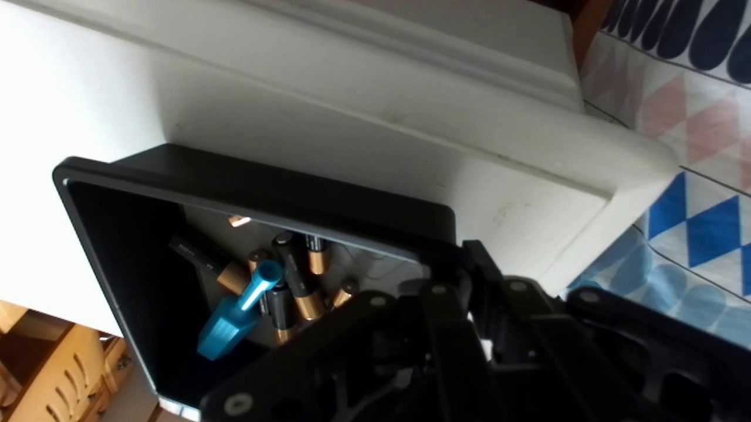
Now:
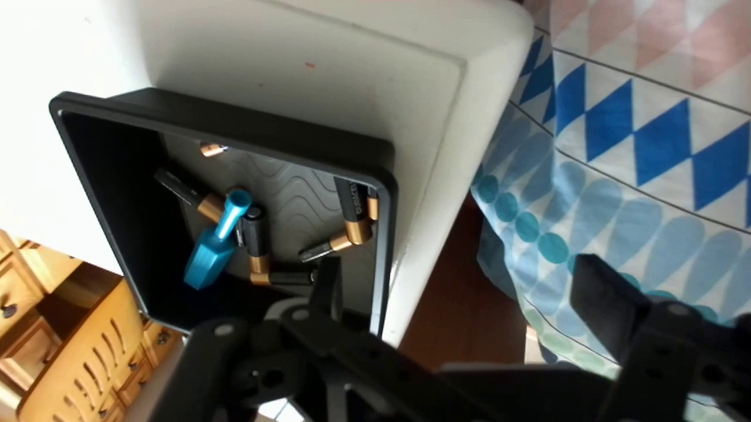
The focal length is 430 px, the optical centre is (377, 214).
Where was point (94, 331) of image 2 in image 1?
[57, 369]
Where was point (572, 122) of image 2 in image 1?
[672, 228]
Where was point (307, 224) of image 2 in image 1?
hidden
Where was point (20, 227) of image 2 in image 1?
[15, 295]
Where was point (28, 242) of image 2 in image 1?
out of view
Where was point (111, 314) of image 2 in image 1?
[74, 349]
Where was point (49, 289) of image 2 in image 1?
[5, 329]
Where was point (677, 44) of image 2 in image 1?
out of view
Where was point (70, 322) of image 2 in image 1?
[29, 361]
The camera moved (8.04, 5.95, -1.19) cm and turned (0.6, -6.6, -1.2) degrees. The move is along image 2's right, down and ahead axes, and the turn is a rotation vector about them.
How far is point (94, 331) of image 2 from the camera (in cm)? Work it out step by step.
Same point in image 1: (57, 369)
Lens distortion: small
With the camera's turn undone = (57, 369) rotated by (-0.6, 6.6, 1.2) degrees = (124, 357)
Disparity in x = 124 − 94 = 30 px
Pixels from centre = 124 − 377 = -253 px
Depth = (focal length × move right − pixels from centre × move ahead) ÷ disparity = (430 × 8.04 − (-253) × (-1.19)) ÷ 30 = (3457.2 − 301.07) ÷ 30 = 3156.13 ÷ 30 = 105.2 cm
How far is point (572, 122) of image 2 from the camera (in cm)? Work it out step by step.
Same point in image 1: (672, 228)
Lens distortion: small
With the camera's turn undone = (672, 228) rotated by (-0.6, 6.6, 1.2) degrees = (751, 241)
Disparity in x = 751 − 572 = 179 px
Pixels from centre = 751 − 377 = 374 px
Depth = (focal length × move right − pixels from centre × move ahead) ÷ disparity = (430 × 8.04 − 374 × (-1.19)) ÷ 179 = (3457.2 − (-445.06)) ÷ 179 = 3902.26 ÷ 179 = 21.8 cm
